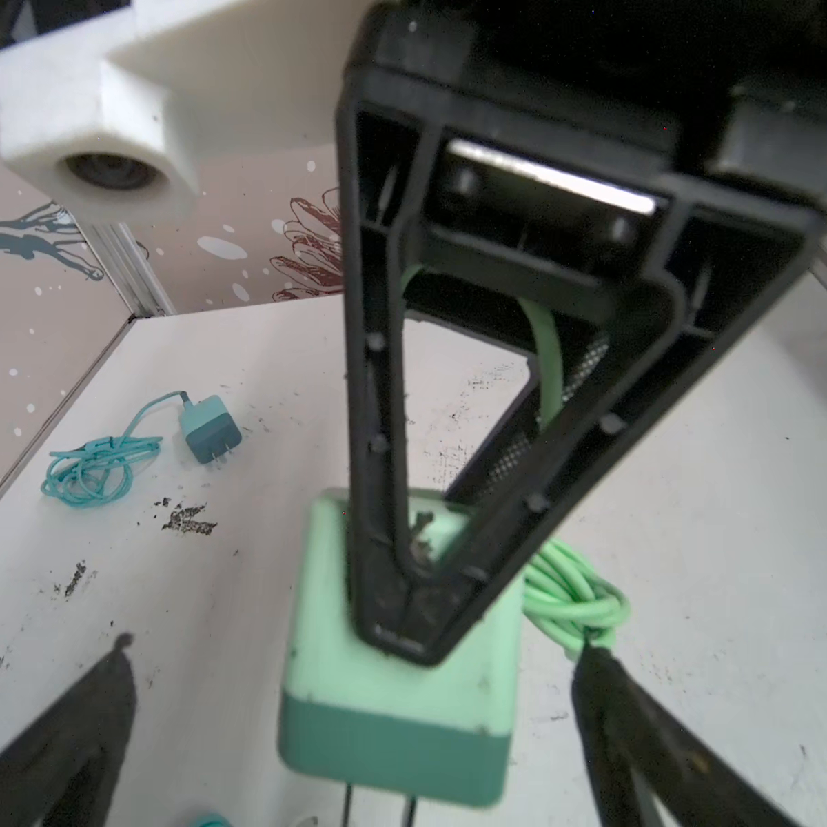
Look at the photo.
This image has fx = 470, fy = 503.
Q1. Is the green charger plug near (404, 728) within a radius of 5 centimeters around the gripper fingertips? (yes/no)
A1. yes

